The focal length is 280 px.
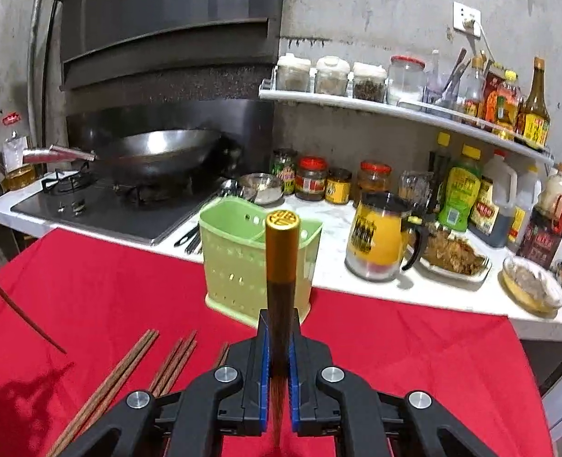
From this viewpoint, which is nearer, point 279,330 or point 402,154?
point 279,330

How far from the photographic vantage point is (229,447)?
206 mm

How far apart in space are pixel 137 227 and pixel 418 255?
21.54 inches

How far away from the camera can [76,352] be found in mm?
268

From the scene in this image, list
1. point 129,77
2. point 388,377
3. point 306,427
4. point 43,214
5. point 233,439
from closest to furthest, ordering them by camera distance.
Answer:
point 306,427
point 233,439
point 388,377
point 43,214
point 129,77

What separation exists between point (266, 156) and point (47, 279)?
0.66 metres

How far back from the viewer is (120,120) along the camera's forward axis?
34.01 inches

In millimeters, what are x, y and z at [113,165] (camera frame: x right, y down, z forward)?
(-366, -145, 532)

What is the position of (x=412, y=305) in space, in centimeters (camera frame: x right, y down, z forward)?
(21.1, 12.0, 40.8)

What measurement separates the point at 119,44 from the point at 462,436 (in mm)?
1107

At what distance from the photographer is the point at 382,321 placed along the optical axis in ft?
1.23

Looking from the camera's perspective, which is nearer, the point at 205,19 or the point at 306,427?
the point at 306,427

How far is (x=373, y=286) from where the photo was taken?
45.5 centimetres

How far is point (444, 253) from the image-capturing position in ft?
1.69

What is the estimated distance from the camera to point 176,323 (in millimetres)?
345

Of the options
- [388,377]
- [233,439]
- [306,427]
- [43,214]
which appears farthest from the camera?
[43,214]

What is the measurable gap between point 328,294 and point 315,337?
9.3 centimetres

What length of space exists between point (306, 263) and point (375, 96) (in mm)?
486

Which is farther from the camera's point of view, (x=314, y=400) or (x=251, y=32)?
(x=251, y=32)

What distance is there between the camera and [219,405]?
0.06 meters

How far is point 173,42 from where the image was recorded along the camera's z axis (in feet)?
2.23

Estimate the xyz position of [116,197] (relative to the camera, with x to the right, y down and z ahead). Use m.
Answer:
(-0.460, -0.094, 0.698)

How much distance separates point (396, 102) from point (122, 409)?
698 millimetres
